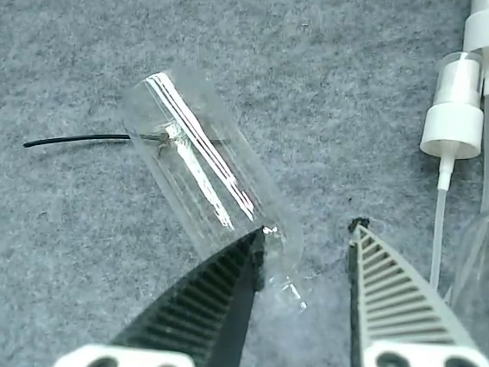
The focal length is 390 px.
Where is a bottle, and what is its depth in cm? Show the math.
Location: (217, 186)
Edges: (179, 220), (265, 169)
Span in the image = √((265 - 179)² + (220 - 169)²) = 100 px
Actual span ≈ 4.8 cm
Distance from the camera = focal length · actual span / span in the image = 390 · 4.8 / 100 = 18.7 cm
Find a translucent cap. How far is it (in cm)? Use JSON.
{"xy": [460, 69], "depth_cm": 16.0}
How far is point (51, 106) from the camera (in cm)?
21.3
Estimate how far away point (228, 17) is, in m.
0.20
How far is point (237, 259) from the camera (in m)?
0.12
